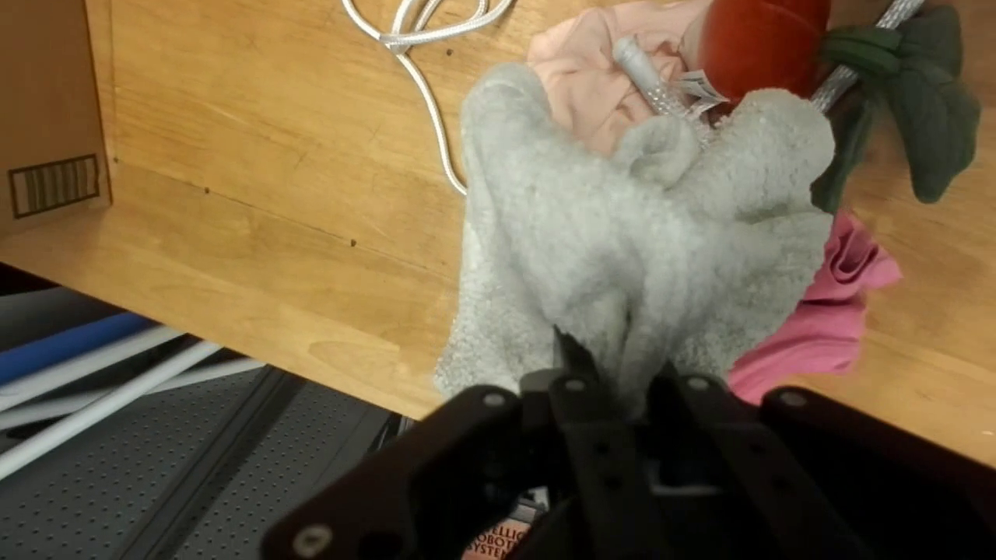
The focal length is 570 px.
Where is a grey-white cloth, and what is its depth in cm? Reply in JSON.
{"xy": [591, 210], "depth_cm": 14.4}
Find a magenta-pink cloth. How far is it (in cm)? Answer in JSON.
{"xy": [824, 319], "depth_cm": 36.8}
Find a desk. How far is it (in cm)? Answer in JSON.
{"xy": [257, 156], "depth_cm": 46.2}
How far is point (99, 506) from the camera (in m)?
0.96
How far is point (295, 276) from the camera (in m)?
0.50
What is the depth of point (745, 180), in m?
0.15
